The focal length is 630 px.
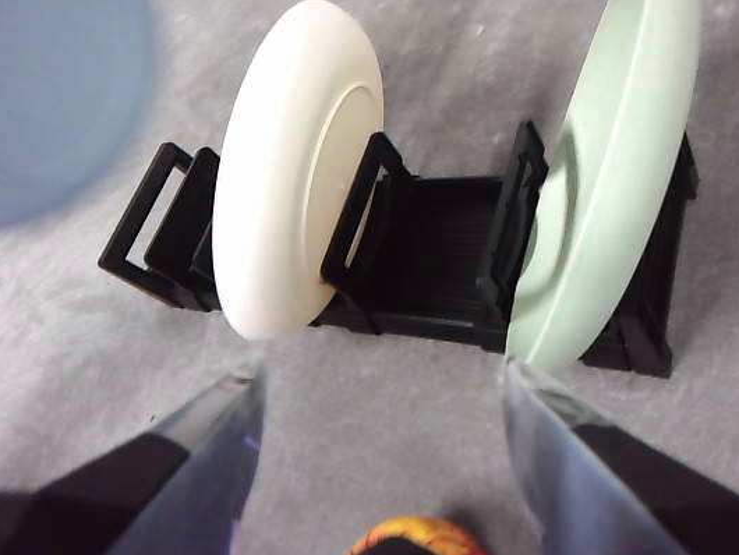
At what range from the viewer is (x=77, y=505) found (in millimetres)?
66

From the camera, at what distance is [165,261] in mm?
480

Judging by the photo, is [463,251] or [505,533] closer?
[505,533]

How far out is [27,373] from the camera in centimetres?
61.7

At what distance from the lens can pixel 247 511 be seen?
1.339 ft

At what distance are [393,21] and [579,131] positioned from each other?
28.1cm

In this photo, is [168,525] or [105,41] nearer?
[168,525]

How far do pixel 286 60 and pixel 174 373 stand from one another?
30.9 centimetres

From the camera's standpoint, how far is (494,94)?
1.511ft

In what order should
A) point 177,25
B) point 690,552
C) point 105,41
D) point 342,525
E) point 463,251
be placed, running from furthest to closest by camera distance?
point 177,25 > point 463,251 > point 342,525 > point 105,41 > point 690,552

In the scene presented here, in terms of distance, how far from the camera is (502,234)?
12.75 inches

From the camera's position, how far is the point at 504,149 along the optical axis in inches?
17.04

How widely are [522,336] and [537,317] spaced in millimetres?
16

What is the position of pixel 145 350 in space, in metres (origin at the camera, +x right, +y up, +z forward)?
(-0.189, -0.062, 0.540)

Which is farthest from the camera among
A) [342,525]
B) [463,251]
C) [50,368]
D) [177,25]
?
[177,25]

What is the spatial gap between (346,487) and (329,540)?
30 mm

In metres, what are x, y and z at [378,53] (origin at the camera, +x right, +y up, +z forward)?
(0.008, 0.201, 0.558)

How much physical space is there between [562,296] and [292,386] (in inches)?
10.57

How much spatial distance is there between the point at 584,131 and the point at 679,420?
0.524 feet

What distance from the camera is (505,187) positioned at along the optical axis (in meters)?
0.33

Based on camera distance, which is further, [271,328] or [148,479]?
[271,328]

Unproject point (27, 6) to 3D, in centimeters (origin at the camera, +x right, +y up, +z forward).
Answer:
(-13.0, 10.4, 24.0)

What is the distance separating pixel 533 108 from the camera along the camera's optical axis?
43.5 cm
